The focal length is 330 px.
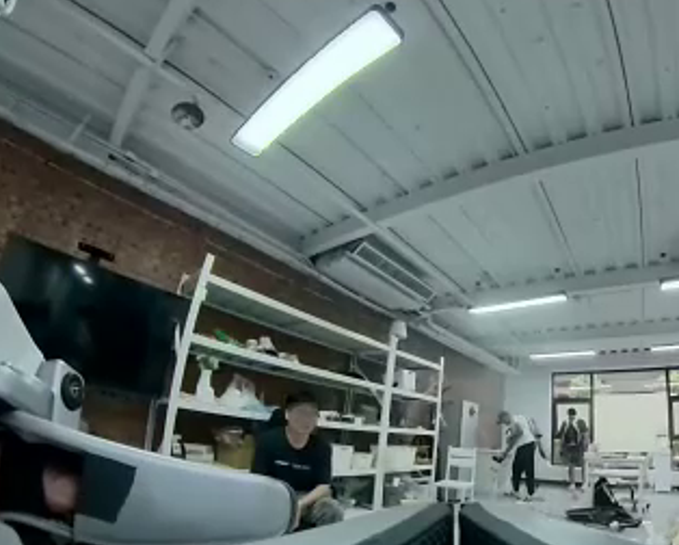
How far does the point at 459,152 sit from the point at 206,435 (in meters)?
2.983

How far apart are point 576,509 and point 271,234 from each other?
189.81 inches

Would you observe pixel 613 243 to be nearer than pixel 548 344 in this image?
Yes

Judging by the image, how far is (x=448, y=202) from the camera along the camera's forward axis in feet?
8.096

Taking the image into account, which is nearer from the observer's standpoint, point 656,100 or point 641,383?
point 656,100

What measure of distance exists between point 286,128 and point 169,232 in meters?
1.632

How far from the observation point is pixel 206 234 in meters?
3.224

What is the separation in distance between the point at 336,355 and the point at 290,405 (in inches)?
78.58

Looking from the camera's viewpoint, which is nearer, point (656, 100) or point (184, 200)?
point (656, 100)

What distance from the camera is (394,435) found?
3916mm

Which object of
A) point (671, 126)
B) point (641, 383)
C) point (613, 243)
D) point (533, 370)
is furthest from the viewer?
point (533, 370)

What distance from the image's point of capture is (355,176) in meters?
2.793

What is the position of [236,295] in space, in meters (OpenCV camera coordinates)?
(-0.805, 0.162, 2.683)

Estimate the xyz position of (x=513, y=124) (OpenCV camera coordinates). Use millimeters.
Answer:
(1052, -1027, 1900)

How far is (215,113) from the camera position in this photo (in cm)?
248.7

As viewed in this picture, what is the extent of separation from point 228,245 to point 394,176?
1.712 metres

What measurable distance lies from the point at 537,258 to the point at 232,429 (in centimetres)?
329.3

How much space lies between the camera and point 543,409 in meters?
4.604

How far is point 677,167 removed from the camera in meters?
1.524

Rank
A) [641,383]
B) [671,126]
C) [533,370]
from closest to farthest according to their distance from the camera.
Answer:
[671,126]
[641,383]
[533,370]

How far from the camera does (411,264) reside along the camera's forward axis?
12.422ft

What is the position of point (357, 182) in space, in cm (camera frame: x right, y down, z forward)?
(13.6, -76.1, 285.8)

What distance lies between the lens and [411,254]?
355.3cm
